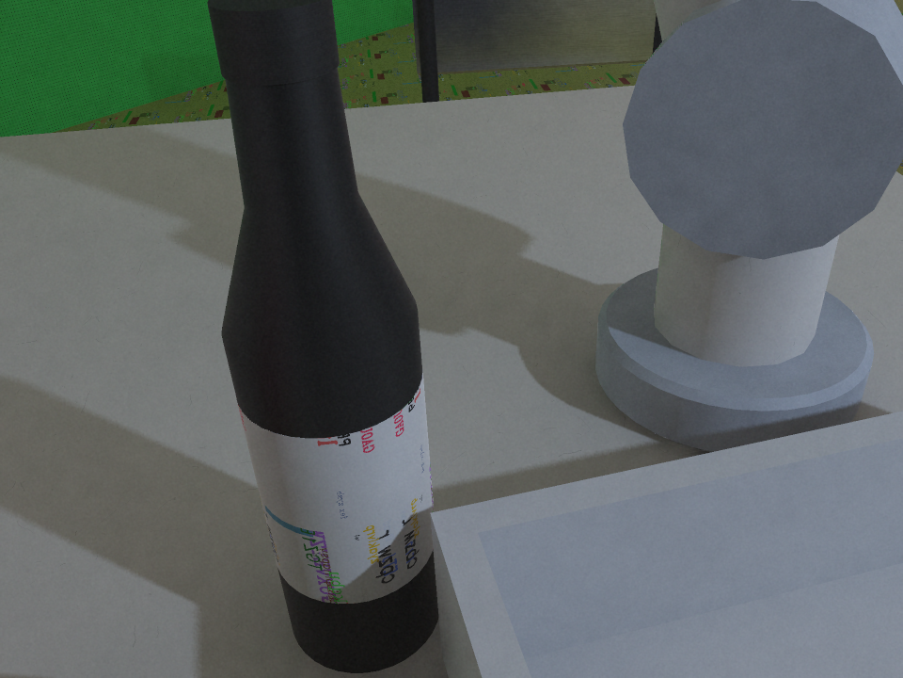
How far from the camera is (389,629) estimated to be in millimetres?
297

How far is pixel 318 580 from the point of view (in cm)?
27.9

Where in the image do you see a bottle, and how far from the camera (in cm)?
[324,350], 22.8 cm

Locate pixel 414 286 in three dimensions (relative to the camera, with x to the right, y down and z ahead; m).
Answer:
(-0.024, -0.034, 0.539)

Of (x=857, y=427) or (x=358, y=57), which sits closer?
(x=857, y=427)

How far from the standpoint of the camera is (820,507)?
11.78 inches

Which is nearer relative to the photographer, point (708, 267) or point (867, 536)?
point (867, 536)

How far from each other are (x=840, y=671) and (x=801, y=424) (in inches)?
4.65

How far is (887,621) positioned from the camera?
0.311 metres

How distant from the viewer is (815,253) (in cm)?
36.5

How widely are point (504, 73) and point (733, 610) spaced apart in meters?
3.208

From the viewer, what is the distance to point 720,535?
11.56 inches

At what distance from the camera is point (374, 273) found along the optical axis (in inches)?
9.15

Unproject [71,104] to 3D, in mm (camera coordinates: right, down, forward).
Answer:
(-1375, -848, 2978)

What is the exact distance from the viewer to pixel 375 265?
23.3 cm

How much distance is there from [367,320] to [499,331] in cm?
26.5

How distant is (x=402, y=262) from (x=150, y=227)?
0.209 metres

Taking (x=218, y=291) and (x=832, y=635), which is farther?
(x=218, y=291)
